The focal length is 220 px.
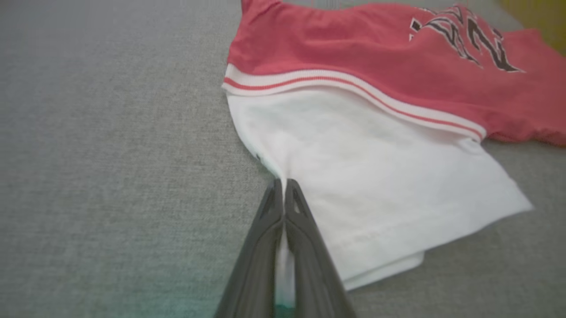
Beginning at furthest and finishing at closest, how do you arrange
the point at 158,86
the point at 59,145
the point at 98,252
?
the point at 158,86 > the point at 59,145 > the point at 98,252

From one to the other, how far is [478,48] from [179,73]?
0.846 feet

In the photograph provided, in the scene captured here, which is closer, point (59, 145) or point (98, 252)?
point (98, 252)

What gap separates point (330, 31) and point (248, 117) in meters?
0.087

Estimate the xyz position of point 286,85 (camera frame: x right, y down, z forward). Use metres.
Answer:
(0.002, -0.051, 0.130)

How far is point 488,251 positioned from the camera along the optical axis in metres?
0.102

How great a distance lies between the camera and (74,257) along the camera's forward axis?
3.18 inches

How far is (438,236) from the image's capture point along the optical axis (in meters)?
0.096

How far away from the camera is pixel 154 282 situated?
0.080 m

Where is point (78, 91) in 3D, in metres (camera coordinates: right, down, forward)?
(-0.125, -0.047, 0.126)

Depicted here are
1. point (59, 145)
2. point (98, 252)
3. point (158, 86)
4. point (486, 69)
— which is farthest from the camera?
point (486, 69)

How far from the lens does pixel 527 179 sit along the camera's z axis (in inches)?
4.95

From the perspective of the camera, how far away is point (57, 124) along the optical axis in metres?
0.111

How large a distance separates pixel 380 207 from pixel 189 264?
0.284 feet

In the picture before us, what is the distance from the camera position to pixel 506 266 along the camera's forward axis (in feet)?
0.324

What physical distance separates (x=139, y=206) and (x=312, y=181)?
0.079 m

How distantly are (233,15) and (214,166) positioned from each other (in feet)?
0.574

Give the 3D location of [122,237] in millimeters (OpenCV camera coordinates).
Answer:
(-66, 28, 86)

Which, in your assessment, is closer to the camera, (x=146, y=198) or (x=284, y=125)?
(x=146, y=198)

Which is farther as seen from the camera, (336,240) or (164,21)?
(164,21)

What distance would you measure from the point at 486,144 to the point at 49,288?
0.772 ft

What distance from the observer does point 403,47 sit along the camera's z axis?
13.6 cm

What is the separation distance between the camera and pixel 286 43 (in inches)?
5.61
